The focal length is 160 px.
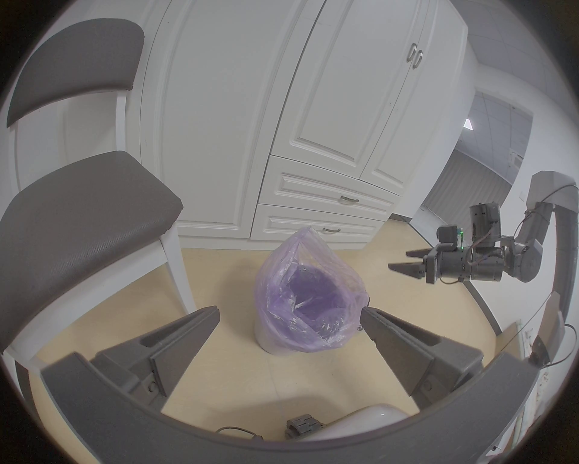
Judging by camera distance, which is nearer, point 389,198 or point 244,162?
point 244,162

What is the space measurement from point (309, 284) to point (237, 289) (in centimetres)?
29.4

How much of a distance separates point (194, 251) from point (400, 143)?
103.4cm

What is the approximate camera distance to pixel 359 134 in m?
0.485

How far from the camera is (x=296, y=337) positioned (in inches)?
10.02

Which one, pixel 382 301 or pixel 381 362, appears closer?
pixel 381 362

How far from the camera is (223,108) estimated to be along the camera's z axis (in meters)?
0.332

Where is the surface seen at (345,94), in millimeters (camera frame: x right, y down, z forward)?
(181, -439, 379)

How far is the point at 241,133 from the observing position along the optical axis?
1.291 feet

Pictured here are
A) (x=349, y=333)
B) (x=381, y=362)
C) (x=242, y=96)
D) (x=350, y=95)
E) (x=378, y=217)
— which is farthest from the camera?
(x=378, y=217)

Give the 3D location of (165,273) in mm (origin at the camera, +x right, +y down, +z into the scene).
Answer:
(-475, 158, 492)

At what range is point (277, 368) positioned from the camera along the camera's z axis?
1.258 ft

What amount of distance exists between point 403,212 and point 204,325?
248.6cm

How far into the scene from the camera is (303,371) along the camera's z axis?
39.3 centimetres

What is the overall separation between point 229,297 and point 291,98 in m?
0.678

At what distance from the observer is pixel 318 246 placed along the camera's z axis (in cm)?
40.1

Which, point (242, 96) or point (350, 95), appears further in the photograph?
point (350, 95)

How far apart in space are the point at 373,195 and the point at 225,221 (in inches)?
27.26

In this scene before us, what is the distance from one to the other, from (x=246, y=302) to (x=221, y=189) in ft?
1.337

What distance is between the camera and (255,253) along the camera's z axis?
2.401 ft

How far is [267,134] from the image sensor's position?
41.6 centimetres

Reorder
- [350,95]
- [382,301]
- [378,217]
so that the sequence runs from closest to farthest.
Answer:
[350,95] → [382,301] → [378,217]

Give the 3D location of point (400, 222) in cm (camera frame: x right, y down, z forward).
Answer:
(160.4, -14.6, 195.7)
